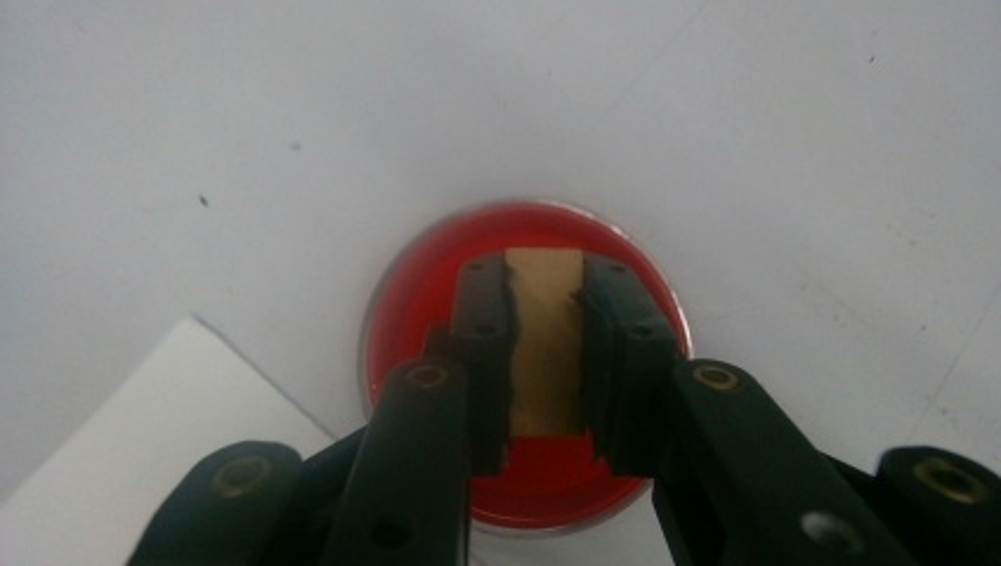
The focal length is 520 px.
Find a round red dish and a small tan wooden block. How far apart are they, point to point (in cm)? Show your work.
Round red dish: at (553, 489), depth ~ 11.5 cm
Small tan wooden block: at (546, 270), depth ~ 9.6 cm
Gap in the image plane ~ 4.9 cm
Depth gap = 11.5 - 9.6 = 1.9 cm
Distance = sqrt(gap in the image plane**2 + depth gap**2) = sqrt(4.9**2 + 1.9**2) = 5.3 cm
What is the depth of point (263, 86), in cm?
14.8
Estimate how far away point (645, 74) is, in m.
0.157
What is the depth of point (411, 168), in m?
0.145
